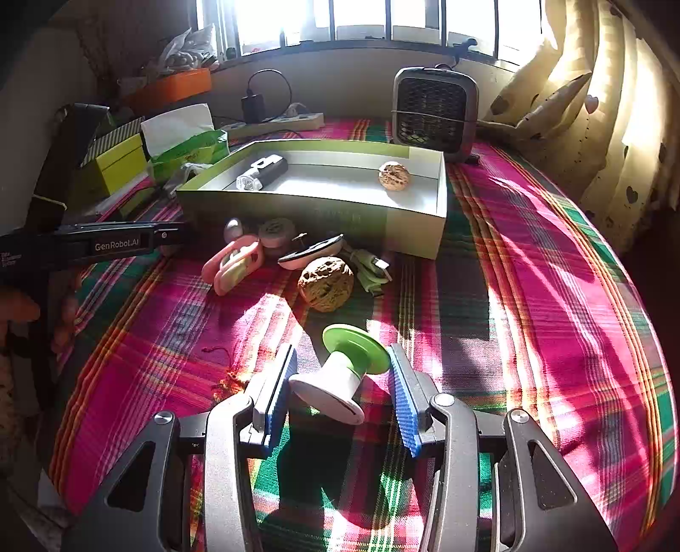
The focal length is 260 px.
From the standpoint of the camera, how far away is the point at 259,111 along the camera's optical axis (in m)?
0.470

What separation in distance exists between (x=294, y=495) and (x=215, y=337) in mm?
98

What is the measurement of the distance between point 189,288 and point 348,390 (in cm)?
14.1

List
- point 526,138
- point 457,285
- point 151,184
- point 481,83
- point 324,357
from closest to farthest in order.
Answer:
point 324,357, point 457,285, point 151,184, point 526,138, point 481,83

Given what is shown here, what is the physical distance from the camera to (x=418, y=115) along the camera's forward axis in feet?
0.921

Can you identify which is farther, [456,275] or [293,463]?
[456,275]

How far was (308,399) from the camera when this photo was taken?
0.327ft

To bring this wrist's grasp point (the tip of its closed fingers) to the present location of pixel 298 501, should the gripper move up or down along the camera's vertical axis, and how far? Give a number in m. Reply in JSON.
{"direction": "down", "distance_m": 0.054}

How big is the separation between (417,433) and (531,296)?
5.59 inches

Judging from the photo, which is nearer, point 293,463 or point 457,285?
point 293,463

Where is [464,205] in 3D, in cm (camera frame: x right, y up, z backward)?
(12.6, 7.9, -23.0)

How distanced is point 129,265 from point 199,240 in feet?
0.278

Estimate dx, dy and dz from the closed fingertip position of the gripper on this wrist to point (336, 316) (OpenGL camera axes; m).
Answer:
(-0.001, 0.018, -0.019)

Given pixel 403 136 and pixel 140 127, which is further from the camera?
pixel 140 127

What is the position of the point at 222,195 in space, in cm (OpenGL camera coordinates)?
(-9.5, 7.3, -19.3)

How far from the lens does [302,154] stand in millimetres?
295

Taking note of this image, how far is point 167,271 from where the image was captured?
0.611 feet

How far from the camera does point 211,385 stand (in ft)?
0.392

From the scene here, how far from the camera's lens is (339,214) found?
17.5 centimetres

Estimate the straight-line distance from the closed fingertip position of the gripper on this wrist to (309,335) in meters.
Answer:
0.022

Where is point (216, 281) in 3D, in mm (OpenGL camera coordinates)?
(-76, 2, -153)

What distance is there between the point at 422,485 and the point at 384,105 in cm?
71.0

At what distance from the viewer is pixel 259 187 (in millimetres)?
256

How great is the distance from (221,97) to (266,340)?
786 mm

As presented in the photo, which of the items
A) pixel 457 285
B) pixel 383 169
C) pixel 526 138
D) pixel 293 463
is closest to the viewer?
pixel 293 463

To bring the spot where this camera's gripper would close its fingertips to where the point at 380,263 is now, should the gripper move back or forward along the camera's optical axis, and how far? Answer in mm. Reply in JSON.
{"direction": "forward", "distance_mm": 20}

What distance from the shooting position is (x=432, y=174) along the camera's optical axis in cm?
26.4
